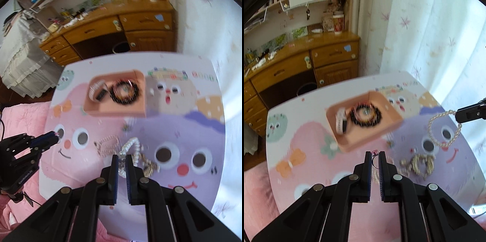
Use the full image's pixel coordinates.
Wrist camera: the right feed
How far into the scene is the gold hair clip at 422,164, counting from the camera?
27 cm.
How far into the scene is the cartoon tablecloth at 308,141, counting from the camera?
29 cm.
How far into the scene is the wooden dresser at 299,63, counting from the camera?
60 cm.
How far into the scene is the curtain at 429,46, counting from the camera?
32 cm.
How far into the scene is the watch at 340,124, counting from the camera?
27 cm.
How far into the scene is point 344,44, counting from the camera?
64 cm.
